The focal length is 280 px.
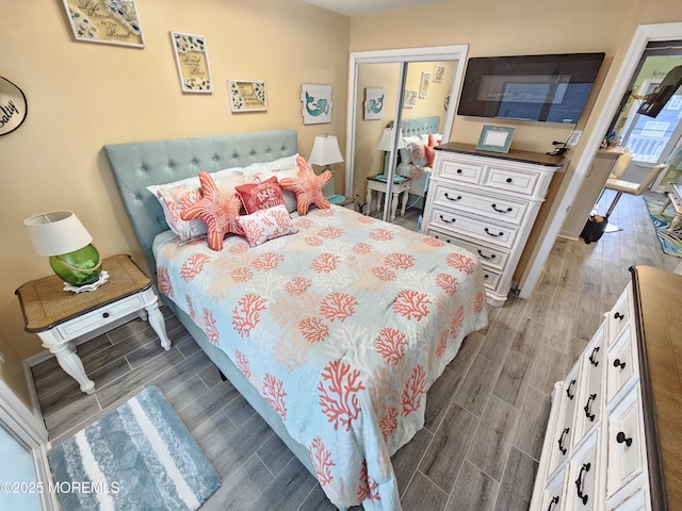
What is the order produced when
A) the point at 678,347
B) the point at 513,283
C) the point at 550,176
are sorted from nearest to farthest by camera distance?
the point at 678,347
the point at 550,176
the point at 513,283

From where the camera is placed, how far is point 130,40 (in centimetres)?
170

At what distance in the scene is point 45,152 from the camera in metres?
1.58

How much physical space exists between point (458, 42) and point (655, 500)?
9.45 feet

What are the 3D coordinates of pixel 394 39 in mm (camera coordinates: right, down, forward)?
(521, -2089, 2670)

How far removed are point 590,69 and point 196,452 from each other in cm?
323

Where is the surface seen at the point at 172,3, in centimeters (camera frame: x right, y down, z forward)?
(-109, -163, 179)

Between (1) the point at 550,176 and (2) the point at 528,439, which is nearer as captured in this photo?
(2) the point at 528,439

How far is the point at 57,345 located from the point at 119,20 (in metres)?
1.88

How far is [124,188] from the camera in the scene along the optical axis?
1.84m

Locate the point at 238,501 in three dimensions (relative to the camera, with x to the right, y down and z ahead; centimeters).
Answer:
(-46, 110, 123)

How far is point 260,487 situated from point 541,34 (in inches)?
128

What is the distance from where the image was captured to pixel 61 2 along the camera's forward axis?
1.46 metres

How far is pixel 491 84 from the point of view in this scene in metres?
2.19

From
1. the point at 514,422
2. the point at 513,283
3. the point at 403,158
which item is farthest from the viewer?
the point at 403,158

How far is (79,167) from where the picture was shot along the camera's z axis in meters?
1.72

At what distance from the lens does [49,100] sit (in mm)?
1533

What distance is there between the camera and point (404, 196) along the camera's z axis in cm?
382

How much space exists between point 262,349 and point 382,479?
0.65 meters

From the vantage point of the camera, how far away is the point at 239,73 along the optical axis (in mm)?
2258

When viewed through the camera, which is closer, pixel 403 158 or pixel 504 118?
pixel 504 118

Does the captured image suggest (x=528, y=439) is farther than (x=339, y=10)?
No

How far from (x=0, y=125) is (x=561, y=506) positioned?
2958mm
